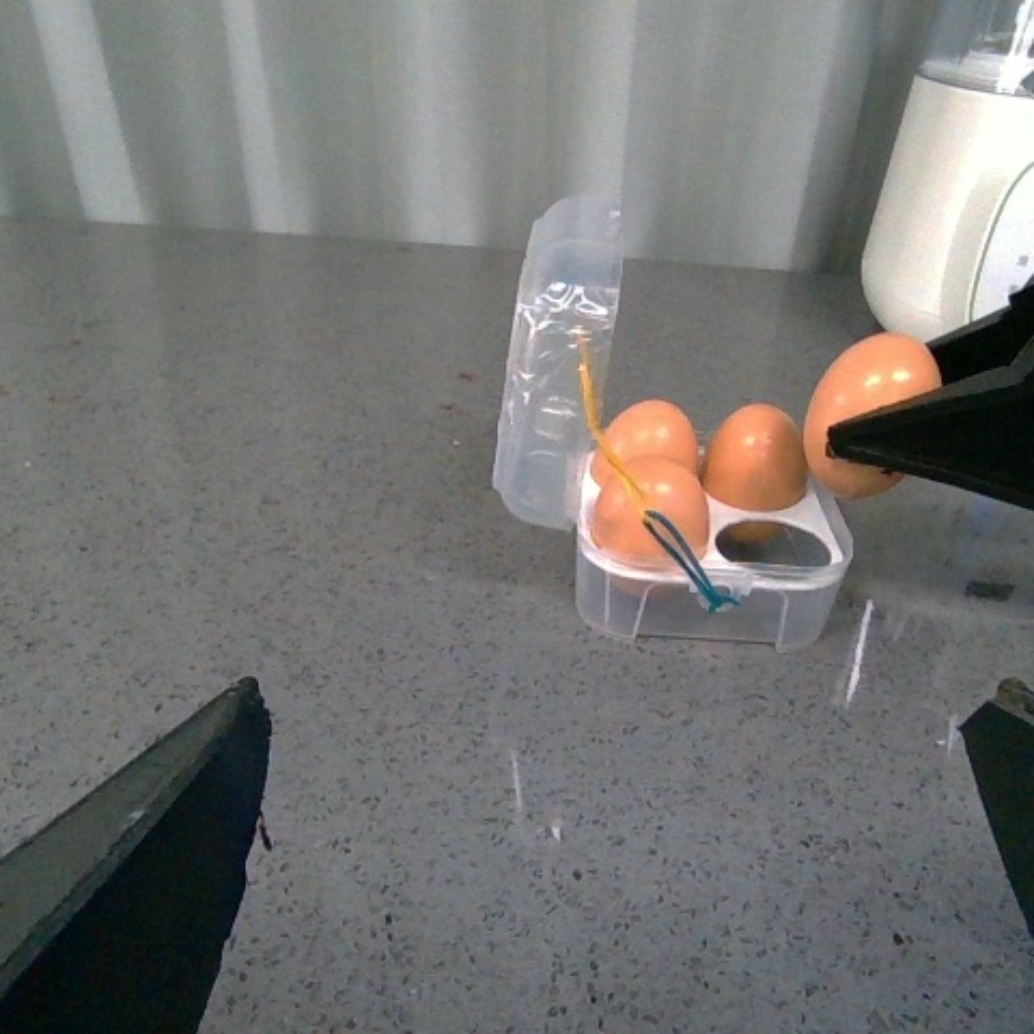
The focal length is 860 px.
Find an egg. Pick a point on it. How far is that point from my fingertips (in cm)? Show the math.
Where the fingertips would meet: at (617, 711), depth ≈ 10.2 cm
Egg: at (668, 485), depth ≈ 29.9 cm
Ahead = object depth - fingertip depth = 29.9 - 10.2 = 19.7 cm
Right of the fingertips ≈ 3.5 cm
Down from the fingertips ≈ -3.7 cm
Total distance = sqrt(ahead^2 + right^2 + down^2) = sqrt(19.7^2 + 3.5^2 + (-3.7)^2) = 20.3 cm
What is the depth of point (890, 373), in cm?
27.8
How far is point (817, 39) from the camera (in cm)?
66.4
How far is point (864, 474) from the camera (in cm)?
29.1
